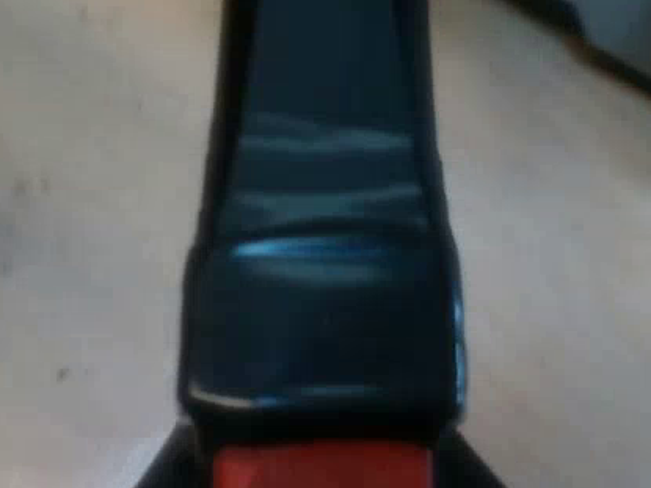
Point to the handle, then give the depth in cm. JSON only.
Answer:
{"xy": [328, 200], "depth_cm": 9.5}

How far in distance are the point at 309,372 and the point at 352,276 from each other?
1.1 centimetres

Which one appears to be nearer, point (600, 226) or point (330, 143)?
point (330, 143)

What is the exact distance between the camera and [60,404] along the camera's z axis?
26.4 centimetres

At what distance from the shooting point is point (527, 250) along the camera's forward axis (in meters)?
0.290

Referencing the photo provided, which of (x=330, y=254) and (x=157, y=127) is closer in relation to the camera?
(x=330, y=254)

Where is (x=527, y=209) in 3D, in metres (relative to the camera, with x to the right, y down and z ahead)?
(0.062, -0.010, 0.294)

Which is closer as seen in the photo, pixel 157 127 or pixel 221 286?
pixel 221 286

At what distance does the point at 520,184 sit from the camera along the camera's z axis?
29.6 cm

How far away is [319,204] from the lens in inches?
3.71

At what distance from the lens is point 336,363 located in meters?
0.088

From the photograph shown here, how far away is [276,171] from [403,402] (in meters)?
0.026

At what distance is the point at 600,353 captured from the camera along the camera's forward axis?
28.3 centimetres

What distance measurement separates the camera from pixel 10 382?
0.264m

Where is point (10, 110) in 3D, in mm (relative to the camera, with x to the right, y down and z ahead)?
(-94, -40, 287)

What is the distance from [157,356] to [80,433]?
3.0 cm

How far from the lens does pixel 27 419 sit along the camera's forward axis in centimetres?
26.2

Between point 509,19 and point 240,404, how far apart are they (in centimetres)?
25.0
